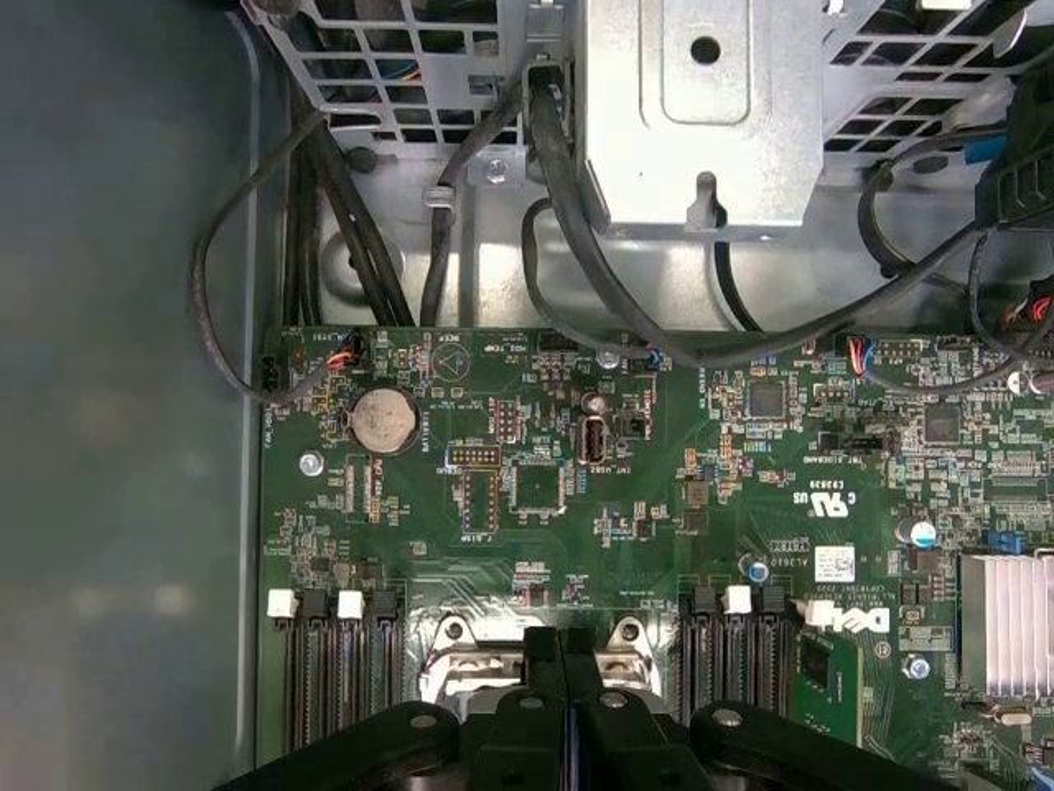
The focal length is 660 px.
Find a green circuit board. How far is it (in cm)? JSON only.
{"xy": [565, 490], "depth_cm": 20.9}
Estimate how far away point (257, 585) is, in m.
0.21
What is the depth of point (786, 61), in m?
0.13
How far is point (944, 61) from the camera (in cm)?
16.5
